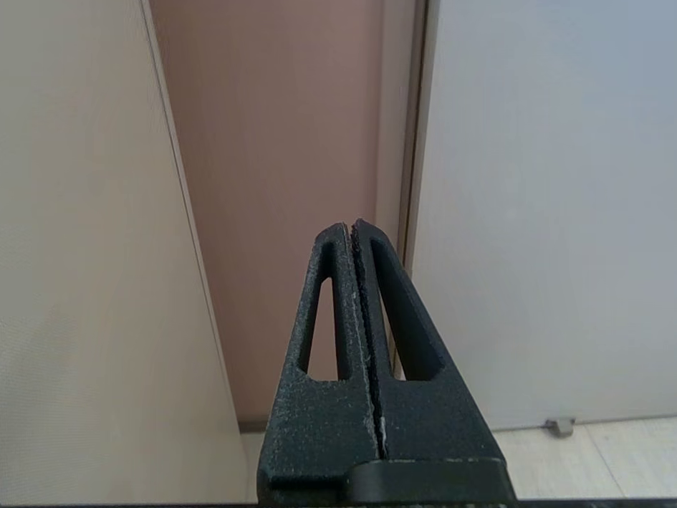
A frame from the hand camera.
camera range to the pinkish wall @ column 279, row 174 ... 0.635 meters.
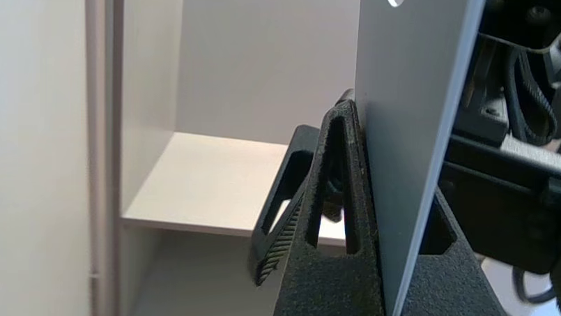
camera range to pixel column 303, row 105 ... 1.368 meters.
